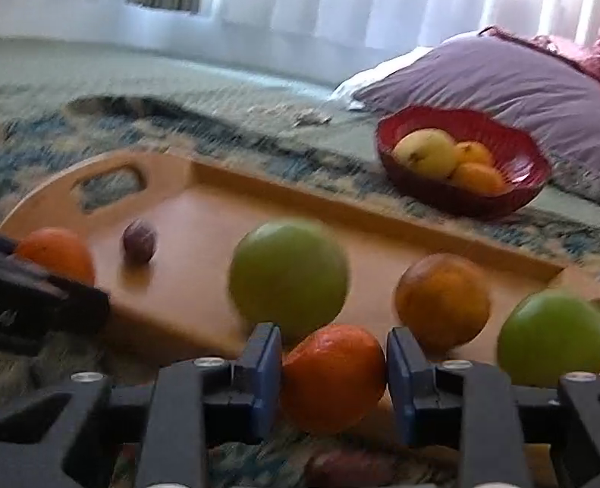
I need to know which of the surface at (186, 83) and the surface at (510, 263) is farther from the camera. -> The surface at (186, 83).
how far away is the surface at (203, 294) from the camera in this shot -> 306 millimetres.
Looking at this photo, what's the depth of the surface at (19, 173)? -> 421 millimetres.
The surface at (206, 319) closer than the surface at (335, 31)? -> Yep.
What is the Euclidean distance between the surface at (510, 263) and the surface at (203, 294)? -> 247 millimetres.
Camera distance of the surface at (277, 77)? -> 1623 millimetres.
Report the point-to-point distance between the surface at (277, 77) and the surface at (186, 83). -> 508 millimetres.
